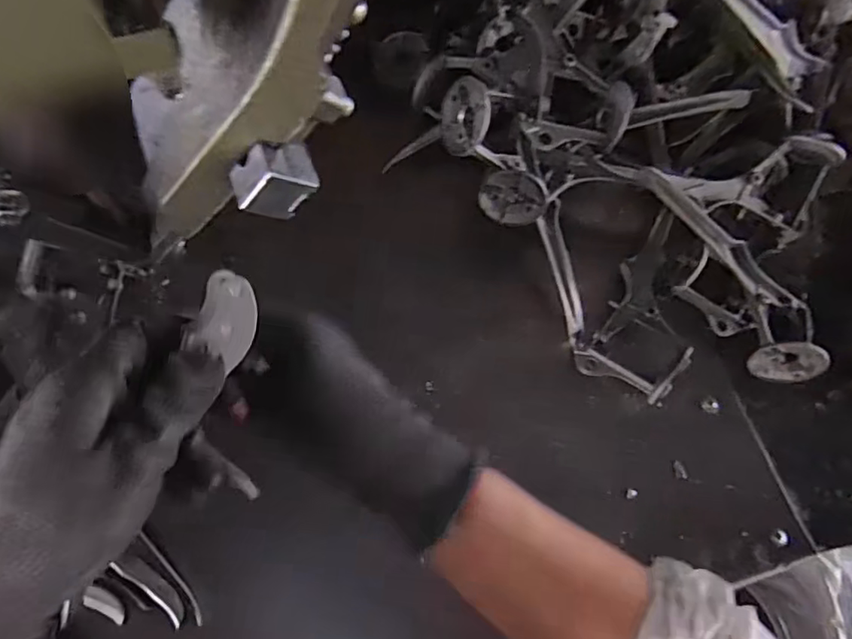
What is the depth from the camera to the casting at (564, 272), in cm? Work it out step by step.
Opposite edges: (480, 187), (668, 395)
Actual span parallel to the image plane ≈ 18.9 cm
Span in pixels = sqrt((668 - 480)^2 + (395 - 187)^2) = 280 px
Focal length ≈ 560 px
Distance = focal length * actual span / span in pixels = 560 * 18.9 / 280 = 37.8 cm
